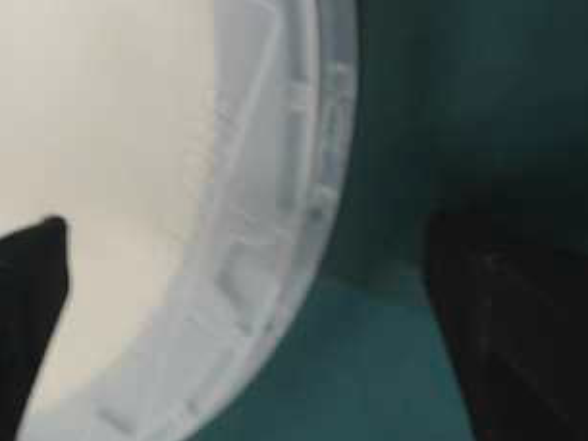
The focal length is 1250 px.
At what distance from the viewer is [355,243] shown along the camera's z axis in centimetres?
16.8

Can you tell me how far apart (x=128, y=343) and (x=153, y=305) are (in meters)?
0.01

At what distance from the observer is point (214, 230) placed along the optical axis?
0.17 m

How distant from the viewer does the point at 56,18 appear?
0.603 feet

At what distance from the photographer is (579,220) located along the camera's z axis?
151mm

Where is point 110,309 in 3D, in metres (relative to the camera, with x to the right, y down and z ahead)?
(-0.028, 0.014, 0.190)

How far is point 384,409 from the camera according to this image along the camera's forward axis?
175 millimetres

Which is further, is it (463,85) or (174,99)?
(174,99)

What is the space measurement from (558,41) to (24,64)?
0.08 m

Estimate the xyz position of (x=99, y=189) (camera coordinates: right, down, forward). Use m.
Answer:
(-0.029, -0.005, 0.187)

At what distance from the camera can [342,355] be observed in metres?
0.17

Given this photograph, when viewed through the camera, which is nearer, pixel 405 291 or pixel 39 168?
pixel 405 291

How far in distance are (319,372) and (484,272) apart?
0.05 meters

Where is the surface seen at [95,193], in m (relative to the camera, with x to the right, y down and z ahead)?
(-0.030, -0.004, 0.188)

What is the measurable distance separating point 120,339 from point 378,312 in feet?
0.14

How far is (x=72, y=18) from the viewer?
18.4cm

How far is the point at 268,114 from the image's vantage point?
17.0cm

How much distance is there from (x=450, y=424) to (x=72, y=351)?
0.06 metres

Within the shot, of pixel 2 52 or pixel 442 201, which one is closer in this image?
pixel 442 201

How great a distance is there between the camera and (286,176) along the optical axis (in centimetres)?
17.1

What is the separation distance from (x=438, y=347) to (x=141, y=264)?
46mm
